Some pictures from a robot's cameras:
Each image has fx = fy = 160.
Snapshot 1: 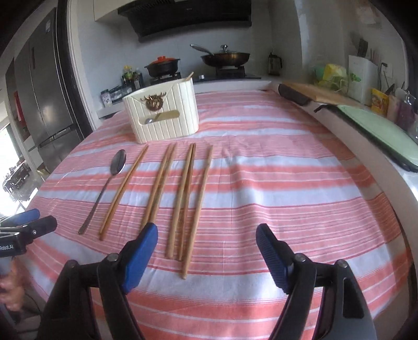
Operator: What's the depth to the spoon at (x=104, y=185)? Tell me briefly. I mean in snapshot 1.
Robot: The camera is 10.3 in from the spoon at (x=104, y=185).
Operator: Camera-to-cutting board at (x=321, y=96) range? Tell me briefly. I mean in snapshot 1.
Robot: I'd estimate 12.4 in.
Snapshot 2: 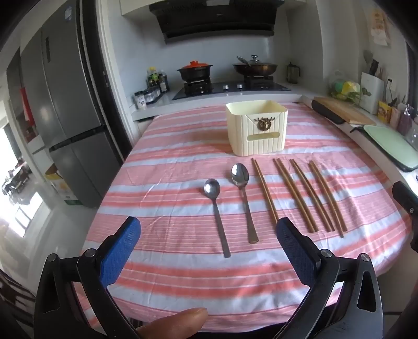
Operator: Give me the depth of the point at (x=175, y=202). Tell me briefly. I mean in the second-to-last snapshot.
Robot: It's 8.2 in away.
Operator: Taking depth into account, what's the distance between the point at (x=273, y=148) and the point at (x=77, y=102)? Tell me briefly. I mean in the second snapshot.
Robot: About 43.1 in.
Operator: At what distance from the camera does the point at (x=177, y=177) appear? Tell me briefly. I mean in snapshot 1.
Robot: The camera is 9.8 in from the point at (x=177, y=177).
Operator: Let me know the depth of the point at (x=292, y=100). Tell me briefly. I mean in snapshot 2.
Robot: 30.4 in.
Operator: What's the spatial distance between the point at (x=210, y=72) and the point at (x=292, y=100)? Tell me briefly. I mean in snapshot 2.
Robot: Around 29.4 in, point to point.
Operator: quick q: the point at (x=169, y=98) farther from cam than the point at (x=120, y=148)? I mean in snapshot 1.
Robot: no
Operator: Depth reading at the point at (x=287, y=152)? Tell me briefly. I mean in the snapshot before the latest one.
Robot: Around 10.2 in.
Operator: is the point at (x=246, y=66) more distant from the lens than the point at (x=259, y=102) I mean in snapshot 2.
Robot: yes
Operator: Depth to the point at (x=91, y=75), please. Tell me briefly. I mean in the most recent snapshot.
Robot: 23.3 in.
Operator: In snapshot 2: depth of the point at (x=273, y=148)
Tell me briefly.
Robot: Roughly 17.0 in.
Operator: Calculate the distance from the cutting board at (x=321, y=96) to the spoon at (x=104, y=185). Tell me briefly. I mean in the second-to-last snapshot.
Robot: The distance is about 22.5 in.
